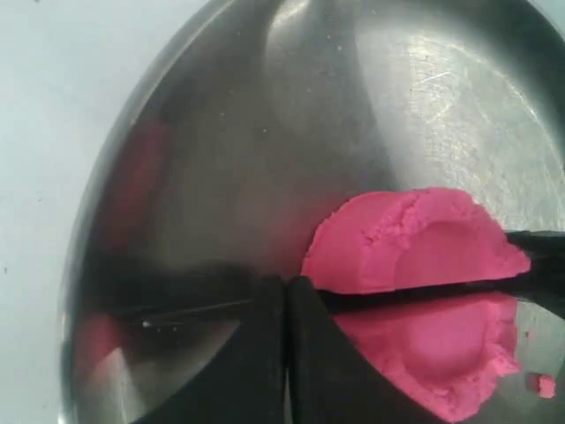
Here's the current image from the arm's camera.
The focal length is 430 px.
the spot at column 486, row 29 z-depth - 19 centimetres.
nearest to cam (the spot at column 373, row 404|the spot at column 373, row 353) - The spot at column 373, row 404.
nearer item, the blade at column 416, row 294 vs the spot at column 395, row 29 - The blade at column 416, row 294.
